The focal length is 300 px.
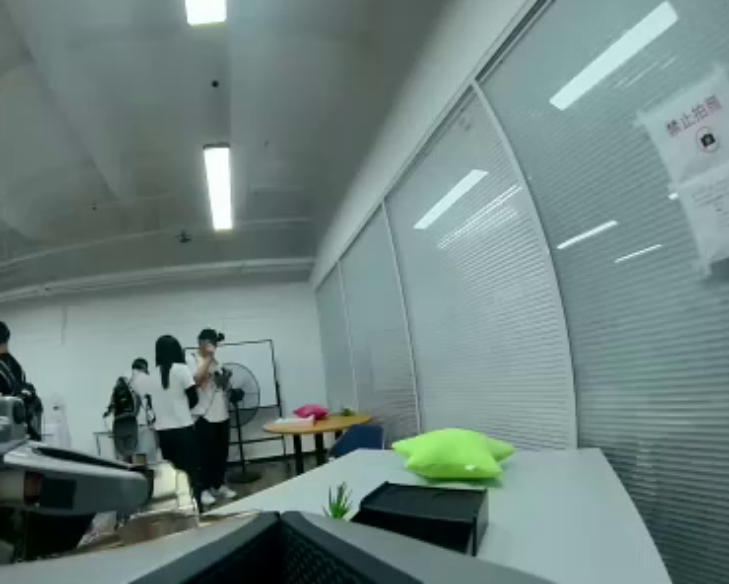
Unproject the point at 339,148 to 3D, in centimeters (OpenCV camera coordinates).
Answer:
(-19.8, -142.5, 298.6)

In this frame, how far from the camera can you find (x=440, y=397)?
1738 mm

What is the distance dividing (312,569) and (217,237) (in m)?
4.307

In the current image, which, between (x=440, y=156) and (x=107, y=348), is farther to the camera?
(x=107, y=348)

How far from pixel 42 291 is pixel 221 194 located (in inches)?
116.98

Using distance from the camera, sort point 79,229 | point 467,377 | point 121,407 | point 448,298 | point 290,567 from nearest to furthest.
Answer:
point 290,567 → point 467,377 → point 448,298 → point 121,407 → point 79,229

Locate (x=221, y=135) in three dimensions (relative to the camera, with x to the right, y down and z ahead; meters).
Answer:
(-1.295, -1.609, 2.680)

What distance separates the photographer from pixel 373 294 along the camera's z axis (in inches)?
100.85

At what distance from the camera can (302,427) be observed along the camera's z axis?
206.6 cm

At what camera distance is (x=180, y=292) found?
362.9 cm

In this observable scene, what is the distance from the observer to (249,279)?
4.010m

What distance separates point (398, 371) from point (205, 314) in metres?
2.826

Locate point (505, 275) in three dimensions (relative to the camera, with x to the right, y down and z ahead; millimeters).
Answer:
(626, -90, 1357)

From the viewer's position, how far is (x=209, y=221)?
3712 mm

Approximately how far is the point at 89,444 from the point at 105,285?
7.401ft

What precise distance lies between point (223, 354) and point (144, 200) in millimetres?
2182

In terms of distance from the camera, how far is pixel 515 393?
125.9 cm

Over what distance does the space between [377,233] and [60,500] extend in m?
2.470

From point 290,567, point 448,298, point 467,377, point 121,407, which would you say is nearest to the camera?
point 290,567

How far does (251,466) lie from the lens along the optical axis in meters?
3.039

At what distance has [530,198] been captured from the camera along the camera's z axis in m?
1.210

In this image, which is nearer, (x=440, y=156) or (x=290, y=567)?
(x=290, y=567)
